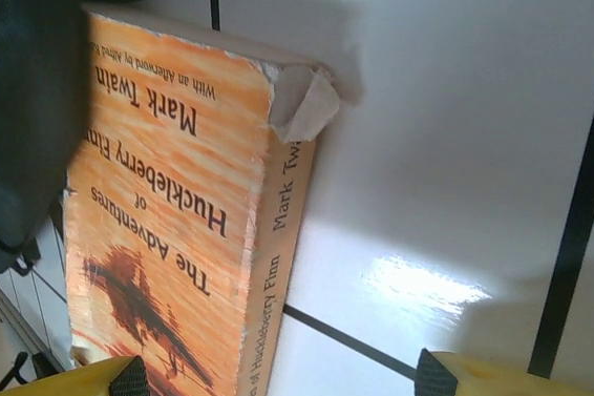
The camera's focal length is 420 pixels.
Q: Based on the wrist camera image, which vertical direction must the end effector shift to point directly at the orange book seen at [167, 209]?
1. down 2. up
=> 2
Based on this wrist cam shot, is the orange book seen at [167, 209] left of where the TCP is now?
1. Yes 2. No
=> 1
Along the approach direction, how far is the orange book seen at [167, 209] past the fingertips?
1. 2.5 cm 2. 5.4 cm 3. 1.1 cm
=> 2
